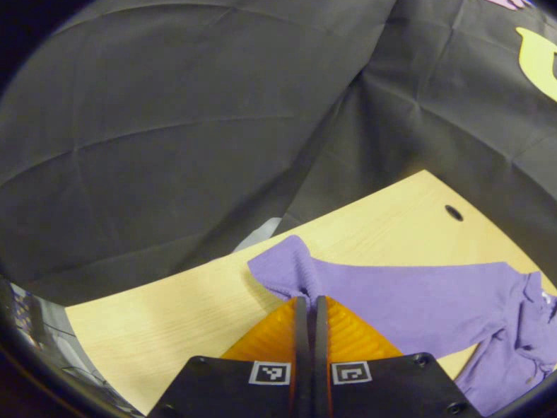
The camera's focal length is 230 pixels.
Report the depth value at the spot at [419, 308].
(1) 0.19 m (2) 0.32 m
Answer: (1) 0.19 m
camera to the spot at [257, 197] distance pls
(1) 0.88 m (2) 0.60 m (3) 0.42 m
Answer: (1) 0.88 m
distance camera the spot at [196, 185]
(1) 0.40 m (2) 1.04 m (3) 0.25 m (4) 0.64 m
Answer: (4) 0.64 m
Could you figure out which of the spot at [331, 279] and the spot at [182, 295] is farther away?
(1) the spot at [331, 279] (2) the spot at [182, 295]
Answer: (1) the spot at [331, 279]
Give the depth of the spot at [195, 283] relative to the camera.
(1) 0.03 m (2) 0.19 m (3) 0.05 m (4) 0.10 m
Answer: (2) 0.19 m
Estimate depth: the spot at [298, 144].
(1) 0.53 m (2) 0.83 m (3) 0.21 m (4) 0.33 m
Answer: (2) 0.83 m
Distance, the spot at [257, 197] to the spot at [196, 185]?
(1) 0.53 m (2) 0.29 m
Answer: (2) 0.29 m
